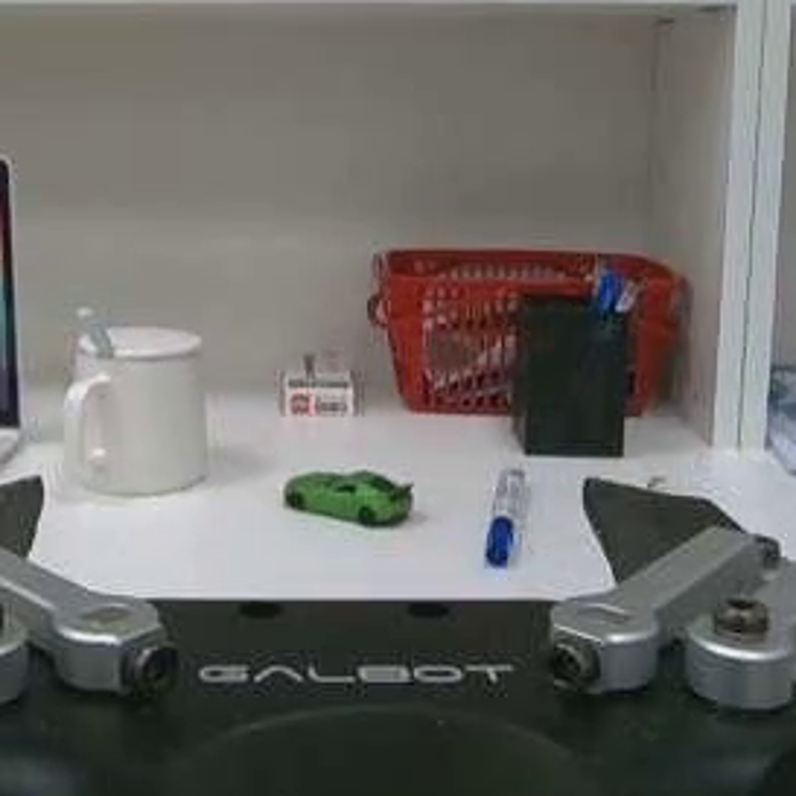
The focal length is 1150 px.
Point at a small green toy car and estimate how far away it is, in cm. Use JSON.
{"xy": [368, 500], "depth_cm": 69.0}
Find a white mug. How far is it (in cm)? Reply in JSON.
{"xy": [135, 403], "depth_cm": 73.4}
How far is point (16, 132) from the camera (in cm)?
110.8
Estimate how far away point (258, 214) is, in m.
1.098
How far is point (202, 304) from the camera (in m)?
1.114
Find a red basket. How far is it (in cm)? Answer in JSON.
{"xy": [444, 304], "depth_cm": 91.0}
